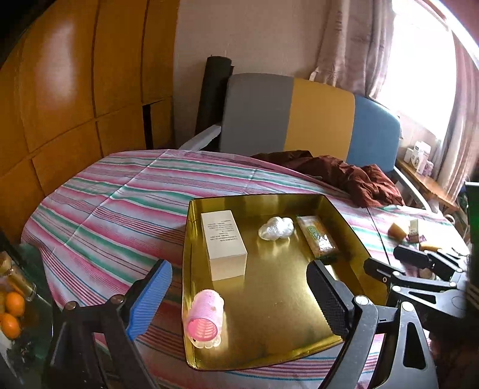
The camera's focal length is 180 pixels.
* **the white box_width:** 0.050 metres.
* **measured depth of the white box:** 0.252 metres.
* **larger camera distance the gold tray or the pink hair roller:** The gold tray.
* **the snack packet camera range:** 0.305 metres.
